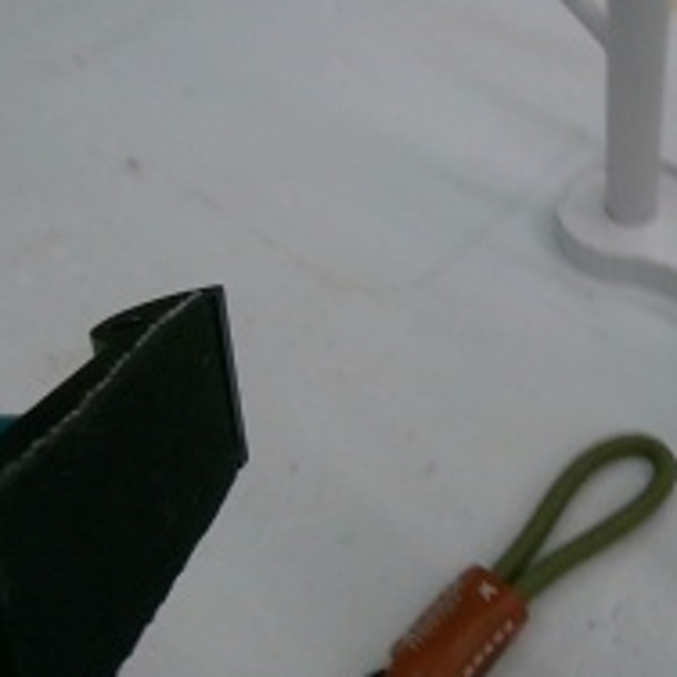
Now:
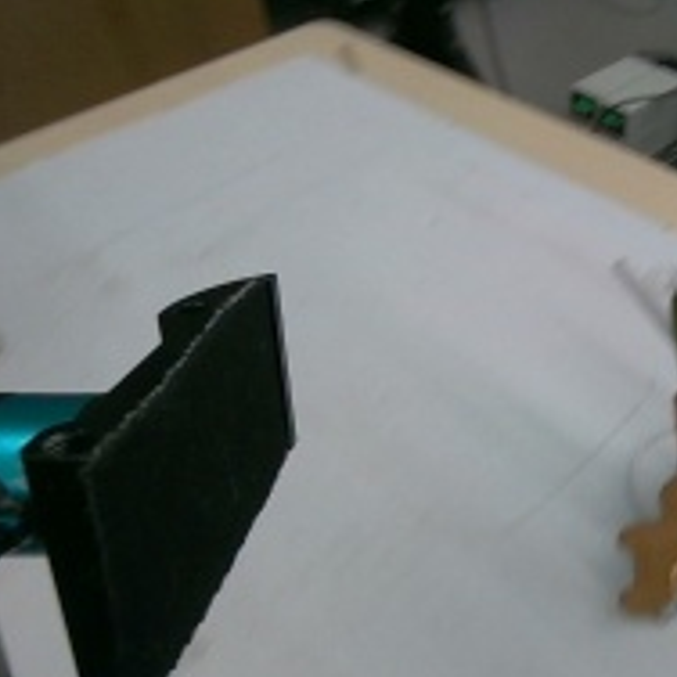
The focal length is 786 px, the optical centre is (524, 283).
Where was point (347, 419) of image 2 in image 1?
[242, 195]
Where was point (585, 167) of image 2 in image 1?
out of view
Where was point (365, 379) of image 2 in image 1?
[261, 157]
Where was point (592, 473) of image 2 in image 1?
[516, 219]
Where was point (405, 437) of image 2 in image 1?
[306, 206]
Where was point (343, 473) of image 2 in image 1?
[238, 245]
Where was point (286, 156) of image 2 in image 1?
out of view
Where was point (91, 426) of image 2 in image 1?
on the gripper
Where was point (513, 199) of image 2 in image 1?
out of view
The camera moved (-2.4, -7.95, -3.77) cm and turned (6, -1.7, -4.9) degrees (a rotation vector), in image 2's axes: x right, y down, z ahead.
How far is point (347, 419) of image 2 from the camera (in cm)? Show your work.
In image 1: (242, 195)
Lens distortion: small
With the camera's turn undone = (242, 195) rotated by (-6, 1.7, 4.9) degrees = (275, 256)
Parallax in y = 256 - 419 = -163 px
Pixels from centre = 256 - 283 = -27 px
Depth = (focal length * move down - pixels from centre * move ahead) / parallax = (786 * (-7.95) - (-27) * (-3.77)) / (-163) = (-6248.7 - 101.79) / (-163) = -6350.49 / (-163) = 39.0 cm
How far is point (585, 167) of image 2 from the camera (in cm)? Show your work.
In image 1: out of view, so can't triangulate
Depth ~ 56.2 cm
